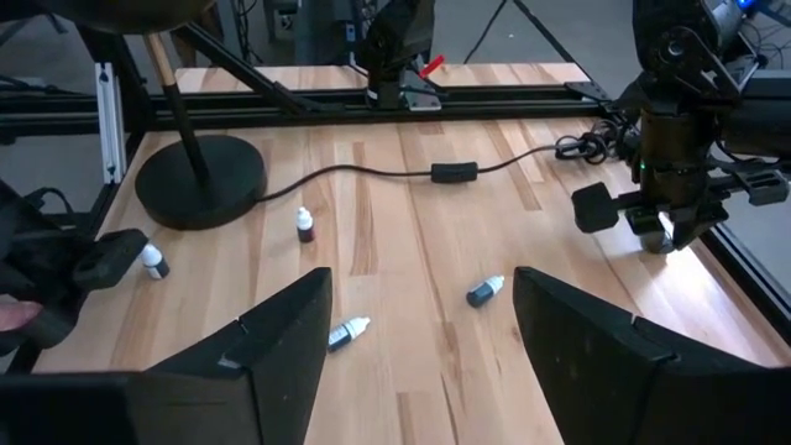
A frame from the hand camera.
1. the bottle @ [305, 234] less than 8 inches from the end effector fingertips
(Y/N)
N.
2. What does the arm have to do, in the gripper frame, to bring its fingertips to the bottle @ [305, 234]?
Left by 4.3 inches / down by 4.7 inches / forward by 12.7 inches.
